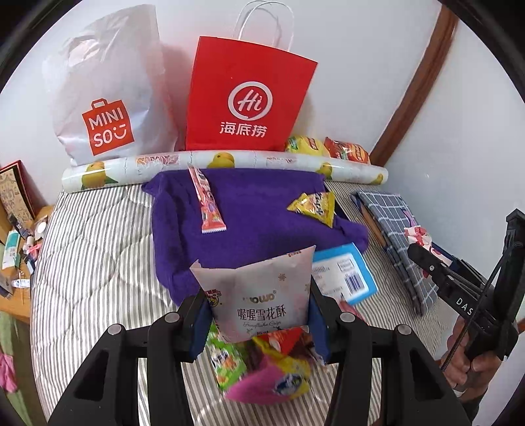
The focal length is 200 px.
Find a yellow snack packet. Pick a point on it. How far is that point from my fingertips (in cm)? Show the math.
Where the fingertips would meet: pixel (258, 280), depth: about 13.1 cm
Yellow snack packet: pixel (318, 206), depth: about 35.9 cm
Ahead = object depth - fingertip depth = 35.9 - 13.1 = 22.8 cm
Right of the fingertips: about 10.9 cm
Down from the fingertips: about -7.4 cm
Total distance = sqrt(ahead^2 + right^2 + down^2) = sqrt(22.8^2 + 10.9^2 + (-7.4)^2) = 26.3 cm
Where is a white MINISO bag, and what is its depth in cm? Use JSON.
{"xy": [110, 104], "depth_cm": 20.9}
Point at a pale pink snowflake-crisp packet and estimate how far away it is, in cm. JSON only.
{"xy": [259, 298], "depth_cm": 9.6}
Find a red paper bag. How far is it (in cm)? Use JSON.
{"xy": [248, 89], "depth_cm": 30.2}
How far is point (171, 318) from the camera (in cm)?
7.5
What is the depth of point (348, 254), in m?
0.276
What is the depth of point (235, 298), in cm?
9.6
